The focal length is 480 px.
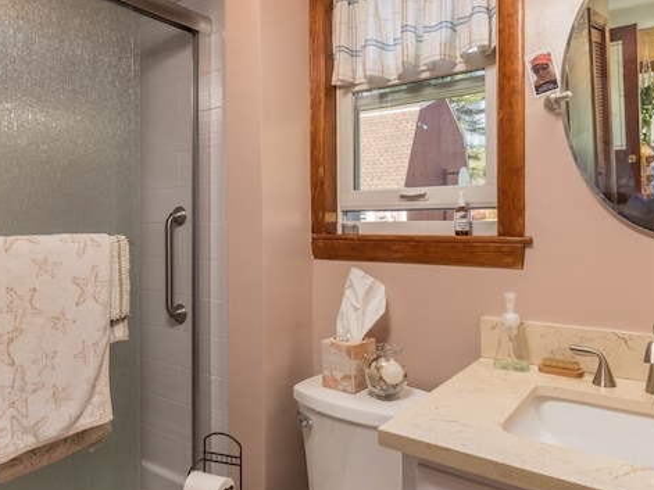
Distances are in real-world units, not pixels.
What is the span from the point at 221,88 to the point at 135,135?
0.37 m

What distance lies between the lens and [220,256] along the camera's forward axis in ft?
6.23

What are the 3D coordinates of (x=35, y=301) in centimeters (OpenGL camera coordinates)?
(-82, -16, -138)

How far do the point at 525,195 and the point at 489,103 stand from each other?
30cm

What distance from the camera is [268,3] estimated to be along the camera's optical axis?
57.3 inches

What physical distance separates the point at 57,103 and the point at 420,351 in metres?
1.34

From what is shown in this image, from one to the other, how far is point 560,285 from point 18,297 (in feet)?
4.72

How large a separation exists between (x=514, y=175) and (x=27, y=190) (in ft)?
4.61

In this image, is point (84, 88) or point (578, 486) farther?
point (84, 88)

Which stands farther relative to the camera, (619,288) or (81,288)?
(81,288)

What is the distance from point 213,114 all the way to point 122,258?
2.19ft

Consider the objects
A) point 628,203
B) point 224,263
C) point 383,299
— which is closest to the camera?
point 628,203

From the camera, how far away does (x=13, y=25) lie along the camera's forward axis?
143 cm

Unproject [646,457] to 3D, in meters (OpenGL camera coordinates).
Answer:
(0.62, -0.41, -0.92)

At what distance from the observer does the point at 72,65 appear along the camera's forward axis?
5.10 ft

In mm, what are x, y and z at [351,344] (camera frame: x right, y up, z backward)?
(69, -275, -1325)

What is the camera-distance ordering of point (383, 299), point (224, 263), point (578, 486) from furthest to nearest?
1. point (224, 263)
2. point (383, 299)
3. point (578, 486)

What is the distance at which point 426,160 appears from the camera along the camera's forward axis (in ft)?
4.87

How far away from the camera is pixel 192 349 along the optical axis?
1897 millimetres

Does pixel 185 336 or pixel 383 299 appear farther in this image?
pixel 185 336

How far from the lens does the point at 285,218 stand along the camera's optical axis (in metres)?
1.51

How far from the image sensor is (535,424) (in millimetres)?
993

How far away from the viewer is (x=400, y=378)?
123 cm
